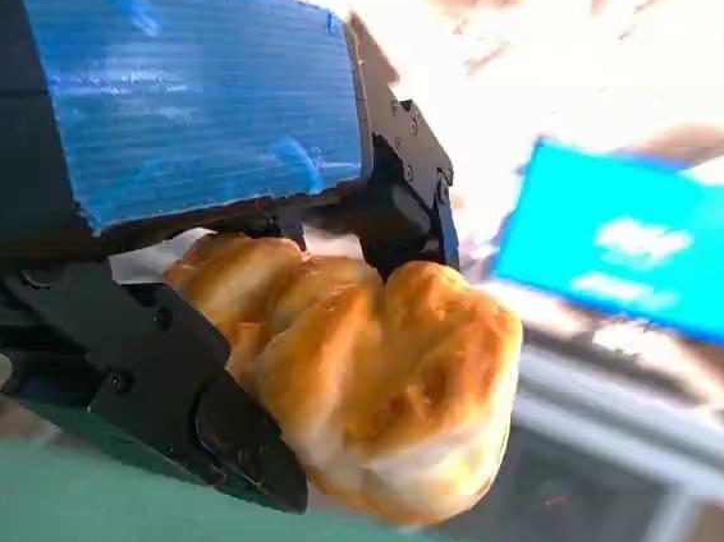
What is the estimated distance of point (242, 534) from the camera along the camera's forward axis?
0.363 m

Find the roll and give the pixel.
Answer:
(367, 373)

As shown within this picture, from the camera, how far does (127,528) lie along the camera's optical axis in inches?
13.19

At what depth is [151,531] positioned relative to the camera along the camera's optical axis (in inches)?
13.36

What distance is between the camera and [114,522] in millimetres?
336

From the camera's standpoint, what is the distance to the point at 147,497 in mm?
367

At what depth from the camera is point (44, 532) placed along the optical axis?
31.0 centimetres

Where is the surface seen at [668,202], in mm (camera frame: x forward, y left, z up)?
(1055, -652, 146)

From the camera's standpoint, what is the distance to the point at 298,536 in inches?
14.90

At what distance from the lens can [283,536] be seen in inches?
14.72

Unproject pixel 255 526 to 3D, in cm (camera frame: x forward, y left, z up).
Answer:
(37.5, 8.0, -19.2)
